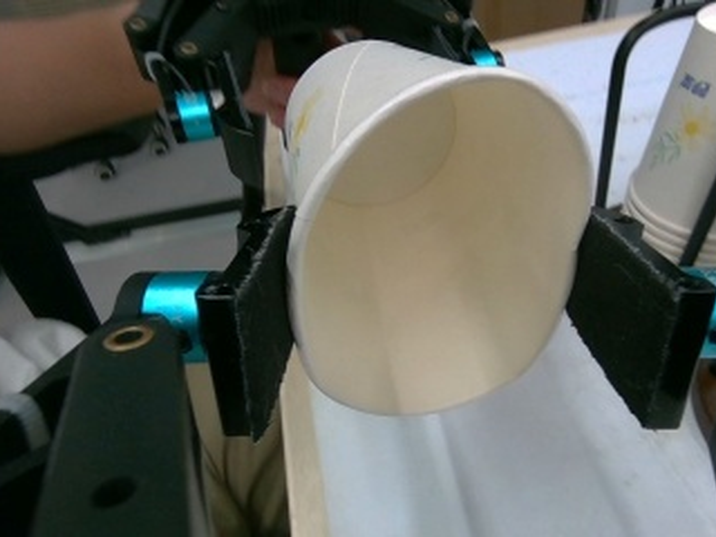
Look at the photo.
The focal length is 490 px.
Q: Of the two, the spot at (526,41) and the spot at (641,441), which one is farther back? Answer in a sentence.
A: Measured from the camera, the farther of the spot at (526,41) and the spot at (641,441) is the spot at (526,41).
Q: In this picture, how far from the camera is the spot at (294,25)? Answer in centimetres. Answer in a sentence.
A: Seen from the camera, the spot at (294,25) lies at a depth of 20 centimeters.
Q: Check which of the spot at (479,354) and the spot at (262,475) is farther from the camera. Answer in a sentence.
A: In terms of distance to the camera, between the spot at (479,354) and the spot at (262,475) the larger belongs to the spot at (262,475).
Q: If you measured from the camera, would the spot at (19,108) or the spot at (298,406) be closer? Answer in a sentence.
A: In the comparison between the spot at (19,108) and the spot at (298,406), the closer to the camera is the spot at (298,406).
Q: Estimate the real-world distance between the spot at (641,441) and the spot at (294,25). Answer in centimetres. Answer in a sentence.
A: Measured point to point, the spot at (641,441) and the spot at (294,25) are 22 centimeters apart.
